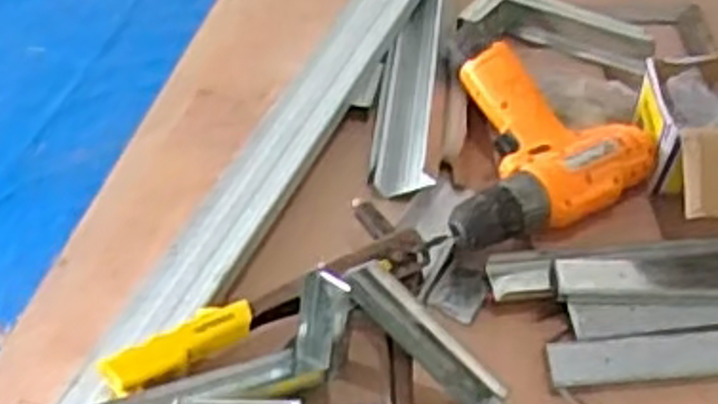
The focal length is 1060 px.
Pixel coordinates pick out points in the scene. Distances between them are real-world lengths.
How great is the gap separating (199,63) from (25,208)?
0.973 meters

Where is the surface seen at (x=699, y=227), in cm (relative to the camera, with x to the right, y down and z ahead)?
(28.0, 2.1, 86.4)

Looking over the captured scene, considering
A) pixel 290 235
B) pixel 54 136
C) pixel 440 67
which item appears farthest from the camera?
pixel 54 136

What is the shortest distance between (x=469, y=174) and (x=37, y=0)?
4.487ft

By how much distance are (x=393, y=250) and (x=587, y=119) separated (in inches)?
9.25

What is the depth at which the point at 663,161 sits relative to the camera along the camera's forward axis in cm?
85.4

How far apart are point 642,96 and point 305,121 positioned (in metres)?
0.291

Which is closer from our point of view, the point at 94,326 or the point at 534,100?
the point at 94,326

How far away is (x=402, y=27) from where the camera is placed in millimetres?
985

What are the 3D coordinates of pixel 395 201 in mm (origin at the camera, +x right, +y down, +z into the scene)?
(30, -1, 871)

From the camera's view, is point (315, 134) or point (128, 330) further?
point (315, 134)

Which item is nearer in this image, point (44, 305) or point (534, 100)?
point (44, 305)

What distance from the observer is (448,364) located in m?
0.720

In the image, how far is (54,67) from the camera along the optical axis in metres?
1.959

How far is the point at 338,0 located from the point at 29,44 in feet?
3.724

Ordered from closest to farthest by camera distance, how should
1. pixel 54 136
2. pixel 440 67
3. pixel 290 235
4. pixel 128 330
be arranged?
pixel 128 330, pixel 290 235, pixel 440 67, pixel 54 136

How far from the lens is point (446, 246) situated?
81.8 cm

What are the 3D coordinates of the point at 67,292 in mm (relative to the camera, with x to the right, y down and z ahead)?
(-214, 66, 782)

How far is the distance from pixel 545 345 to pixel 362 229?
163 millimetres

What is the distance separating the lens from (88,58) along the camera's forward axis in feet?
6.480

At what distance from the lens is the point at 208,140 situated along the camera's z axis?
0.882 m

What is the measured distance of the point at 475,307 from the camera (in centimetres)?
80.2

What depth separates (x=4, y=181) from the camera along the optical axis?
6.019 ft
